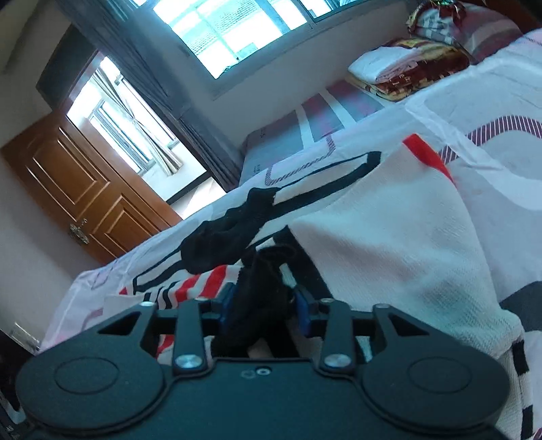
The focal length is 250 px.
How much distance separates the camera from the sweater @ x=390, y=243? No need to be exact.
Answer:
0.16 m.
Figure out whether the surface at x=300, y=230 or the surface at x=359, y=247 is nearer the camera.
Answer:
The surface at x=359, y=247.
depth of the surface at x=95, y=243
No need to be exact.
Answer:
1.52 m.
